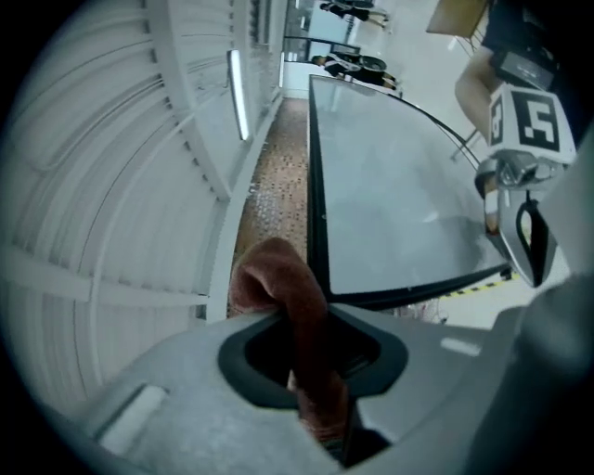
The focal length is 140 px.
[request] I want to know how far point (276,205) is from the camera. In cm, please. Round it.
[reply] Approximately 196cm
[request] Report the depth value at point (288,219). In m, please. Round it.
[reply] Approximately 1.91m
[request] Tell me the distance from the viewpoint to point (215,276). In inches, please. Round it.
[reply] Approximately 57in
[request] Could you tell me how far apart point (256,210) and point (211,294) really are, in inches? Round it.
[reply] Approximately 48in
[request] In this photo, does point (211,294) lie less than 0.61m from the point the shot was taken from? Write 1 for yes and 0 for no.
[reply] 0
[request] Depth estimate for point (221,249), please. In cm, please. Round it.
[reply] Approximately 156cm
